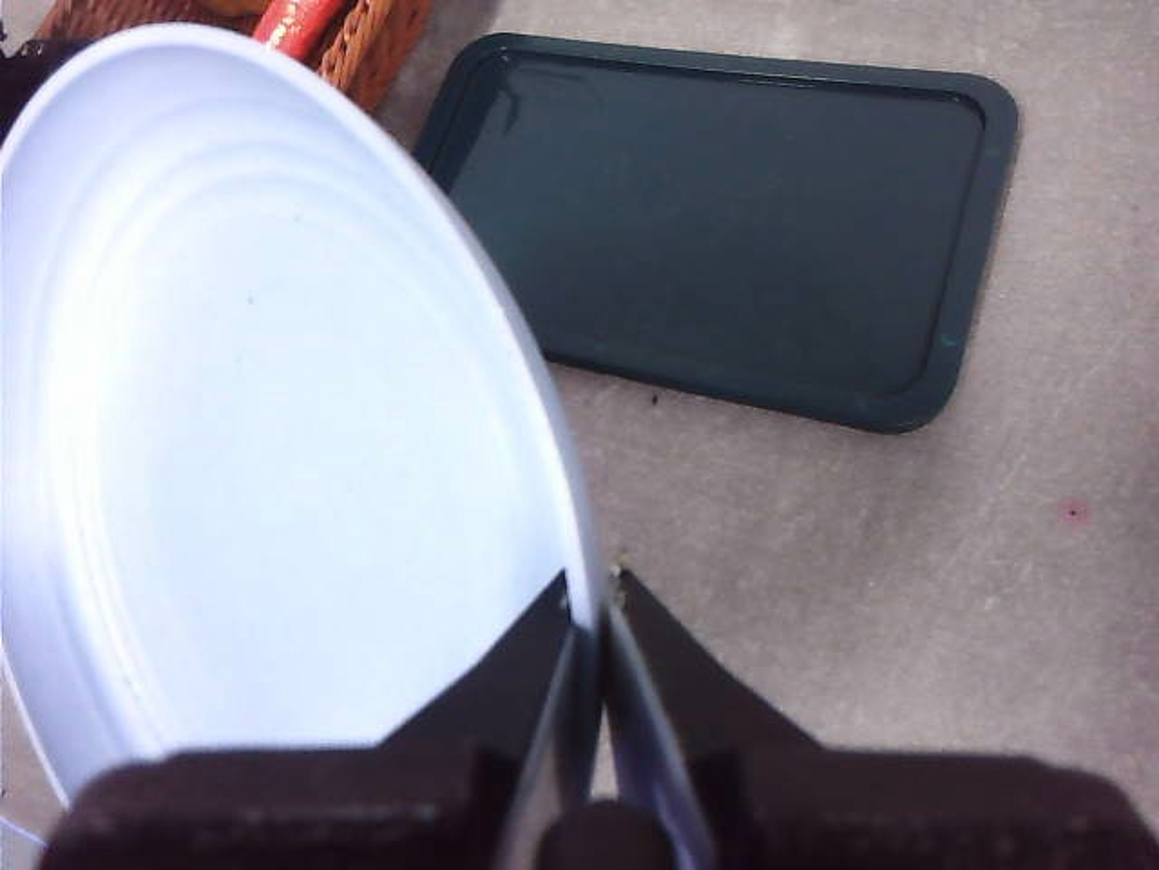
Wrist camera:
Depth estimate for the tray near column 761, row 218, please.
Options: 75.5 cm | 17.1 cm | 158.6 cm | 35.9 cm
35.9 cm
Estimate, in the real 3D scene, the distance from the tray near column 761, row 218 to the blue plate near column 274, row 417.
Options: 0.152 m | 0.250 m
0.250 m
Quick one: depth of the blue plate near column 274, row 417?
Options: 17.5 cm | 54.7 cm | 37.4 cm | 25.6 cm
17.5 cm
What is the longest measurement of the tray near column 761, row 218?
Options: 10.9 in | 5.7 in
10.9 in
